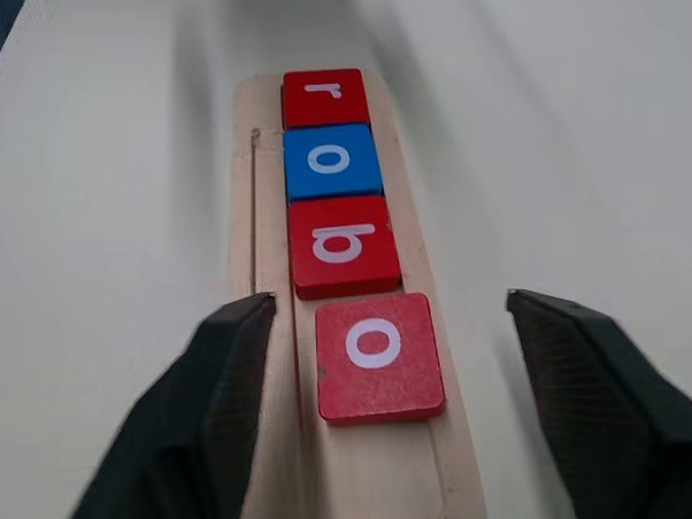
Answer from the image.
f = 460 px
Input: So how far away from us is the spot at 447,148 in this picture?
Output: About 17.4 cm.
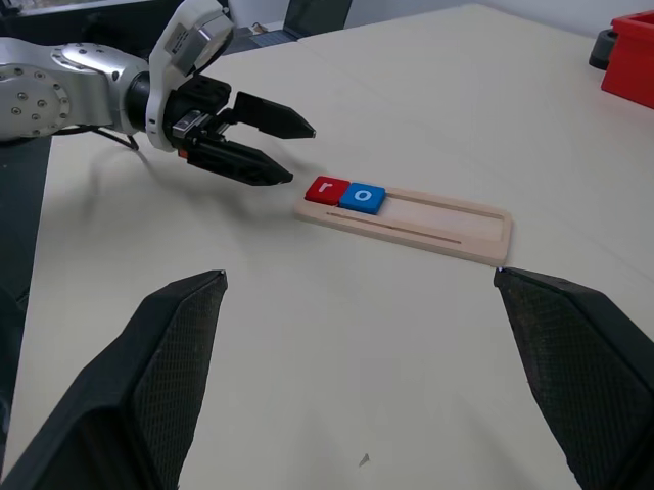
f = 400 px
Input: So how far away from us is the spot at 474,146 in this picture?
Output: About 39.6 cm.
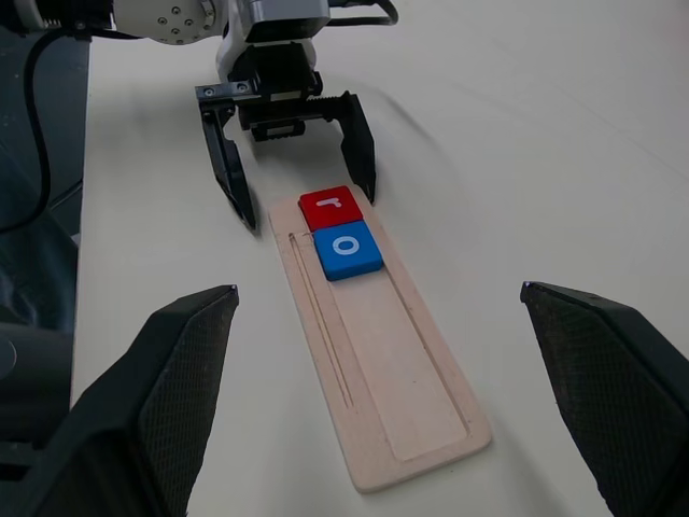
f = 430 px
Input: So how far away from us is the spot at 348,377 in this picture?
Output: About 18.8 cm.
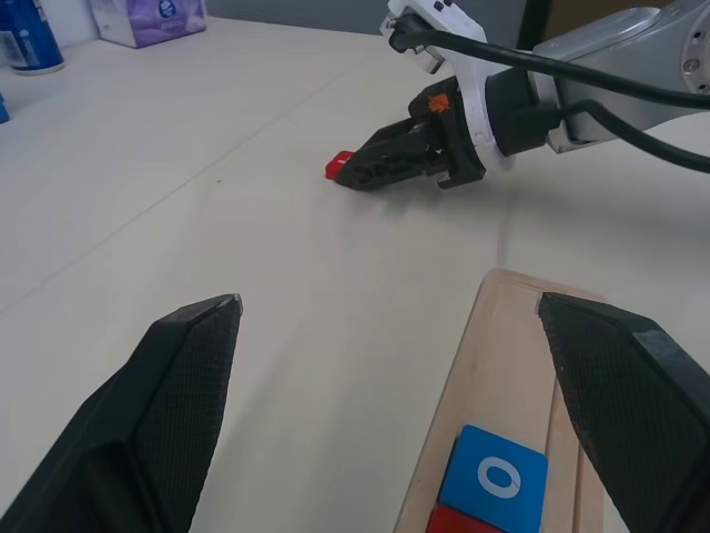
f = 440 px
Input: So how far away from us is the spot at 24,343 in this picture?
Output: About 20.6 cm.
